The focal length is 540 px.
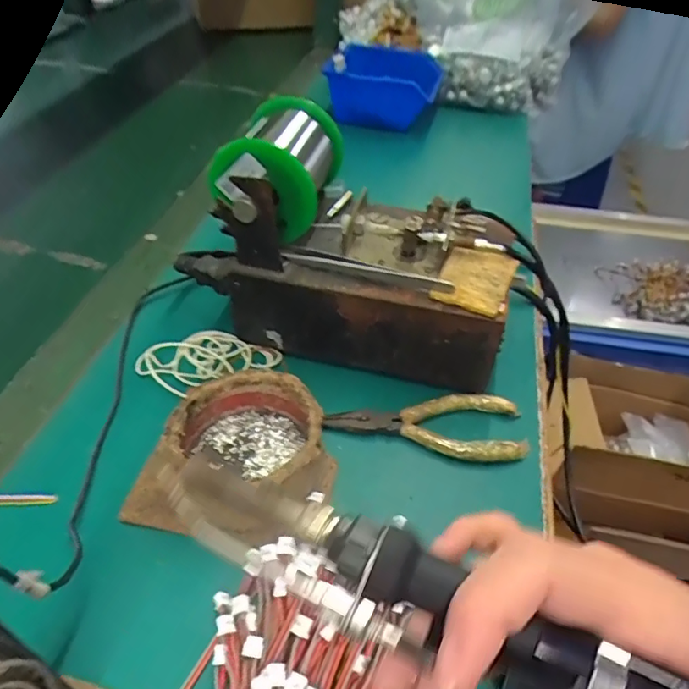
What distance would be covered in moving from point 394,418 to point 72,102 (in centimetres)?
99.7

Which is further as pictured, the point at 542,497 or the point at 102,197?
the point at 102,197

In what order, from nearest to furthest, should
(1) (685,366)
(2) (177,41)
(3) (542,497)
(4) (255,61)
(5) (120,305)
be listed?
(3) (542,497) < (5) (120,305) < (4) (255,61) < (1) (685,366) < (2) (177,41)

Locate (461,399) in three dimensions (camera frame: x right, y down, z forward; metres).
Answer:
(0.077, 0.036, 0.356)

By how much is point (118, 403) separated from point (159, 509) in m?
0.087

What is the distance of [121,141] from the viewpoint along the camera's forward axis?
2.809 ft

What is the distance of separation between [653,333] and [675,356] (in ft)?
0.187

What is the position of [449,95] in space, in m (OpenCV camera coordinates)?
(0.143, -0.341, 0.745)

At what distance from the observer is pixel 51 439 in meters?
0.336

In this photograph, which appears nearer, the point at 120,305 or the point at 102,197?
the point at 120,305

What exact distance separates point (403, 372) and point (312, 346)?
0.065m

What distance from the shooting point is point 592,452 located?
0.723 meters

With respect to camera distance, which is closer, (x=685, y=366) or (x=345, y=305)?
(x=345, y=305)

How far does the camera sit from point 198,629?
10.87 inches

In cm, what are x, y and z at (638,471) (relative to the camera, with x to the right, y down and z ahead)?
(40.2, 17.4, 74.4)

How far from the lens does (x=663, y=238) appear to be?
1232 mm

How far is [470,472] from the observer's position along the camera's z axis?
1.085 feet

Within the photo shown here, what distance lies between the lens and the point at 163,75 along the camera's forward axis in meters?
1.144

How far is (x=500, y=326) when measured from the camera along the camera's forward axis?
324 millimetres

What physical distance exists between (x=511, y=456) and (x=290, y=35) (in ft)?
2.536

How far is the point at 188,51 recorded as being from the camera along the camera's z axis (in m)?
1.125

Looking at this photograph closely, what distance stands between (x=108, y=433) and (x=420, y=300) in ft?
0.688

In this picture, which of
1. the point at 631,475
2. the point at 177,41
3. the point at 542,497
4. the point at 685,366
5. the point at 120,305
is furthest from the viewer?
the point at 177,41
